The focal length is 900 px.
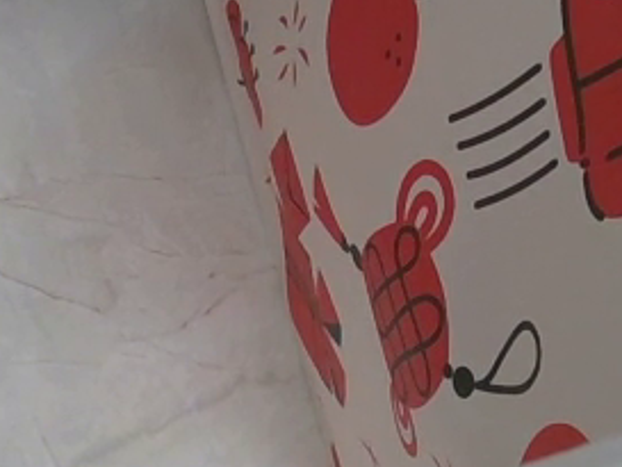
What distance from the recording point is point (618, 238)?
0.415ft

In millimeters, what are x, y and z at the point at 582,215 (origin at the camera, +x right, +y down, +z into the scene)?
(38, -2, 132)

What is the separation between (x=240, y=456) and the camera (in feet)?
0.96

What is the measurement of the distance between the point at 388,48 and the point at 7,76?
136mm

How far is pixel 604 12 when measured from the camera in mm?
122

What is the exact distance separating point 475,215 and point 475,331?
0.02 m

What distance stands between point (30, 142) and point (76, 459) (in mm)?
97

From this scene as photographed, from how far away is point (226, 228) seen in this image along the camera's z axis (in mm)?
289

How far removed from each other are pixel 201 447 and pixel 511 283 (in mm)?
166

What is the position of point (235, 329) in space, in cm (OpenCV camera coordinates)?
(-2.5, 3.2, 29.2)

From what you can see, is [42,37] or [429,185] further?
[42,37]

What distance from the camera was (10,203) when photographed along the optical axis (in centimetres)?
25.6

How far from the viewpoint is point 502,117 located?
0.465 ft

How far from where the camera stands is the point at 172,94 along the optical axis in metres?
0.28

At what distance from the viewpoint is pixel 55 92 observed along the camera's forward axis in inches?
10.31

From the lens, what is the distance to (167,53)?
0.28 metres

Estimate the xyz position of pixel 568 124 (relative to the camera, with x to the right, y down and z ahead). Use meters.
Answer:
(0.035, -0.015, 0.130)

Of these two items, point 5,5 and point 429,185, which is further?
point 5,5

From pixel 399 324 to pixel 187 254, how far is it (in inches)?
4.47
